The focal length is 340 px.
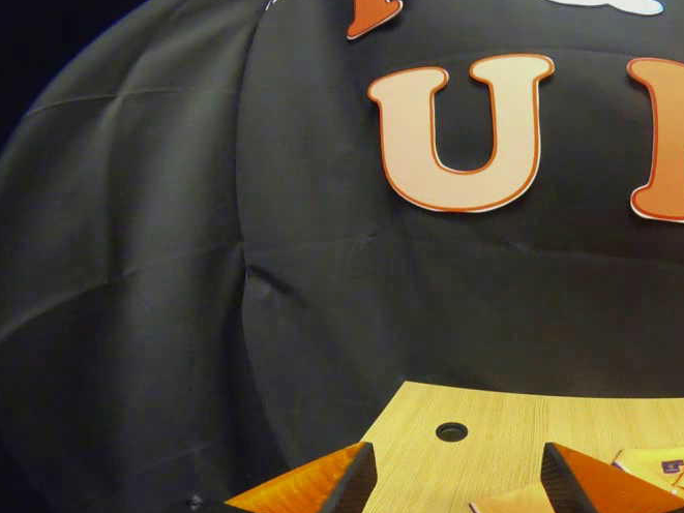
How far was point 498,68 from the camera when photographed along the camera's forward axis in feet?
1.391

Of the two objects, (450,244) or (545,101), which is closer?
(545,101)

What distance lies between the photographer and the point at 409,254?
2.001 feet

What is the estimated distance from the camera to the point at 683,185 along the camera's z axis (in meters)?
0.273

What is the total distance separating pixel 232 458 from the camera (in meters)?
0.591

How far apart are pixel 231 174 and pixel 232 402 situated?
529mm

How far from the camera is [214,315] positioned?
62.8 centimetres

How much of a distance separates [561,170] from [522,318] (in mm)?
293

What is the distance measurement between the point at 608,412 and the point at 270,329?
69.0 cm

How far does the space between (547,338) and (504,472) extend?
10.76 inches

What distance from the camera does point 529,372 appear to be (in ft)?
1.635

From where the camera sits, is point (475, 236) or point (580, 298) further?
point (475, 236)

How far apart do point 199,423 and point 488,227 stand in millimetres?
697

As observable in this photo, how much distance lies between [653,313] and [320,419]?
2.384 feet

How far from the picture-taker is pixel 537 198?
0.436 metres

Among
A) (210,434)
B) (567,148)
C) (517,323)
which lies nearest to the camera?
(567,148)

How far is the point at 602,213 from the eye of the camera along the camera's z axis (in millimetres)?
373

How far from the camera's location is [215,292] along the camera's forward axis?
63.6 cm

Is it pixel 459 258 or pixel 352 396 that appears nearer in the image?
pixel 459 258

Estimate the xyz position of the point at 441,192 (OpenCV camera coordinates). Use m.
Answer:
(0.161, -0.126, 0.536)

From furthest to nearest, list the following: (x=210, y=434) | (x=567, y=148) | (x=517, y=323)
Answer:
(x=210, y=434)
(x=517, y=323)
(x=567, y=148)

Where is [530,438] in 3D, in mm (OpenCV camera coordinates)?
(277, 326, 382)

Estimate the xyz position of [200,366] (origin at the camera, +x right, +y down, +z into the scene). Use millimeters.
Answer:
(-301, 222, 589)
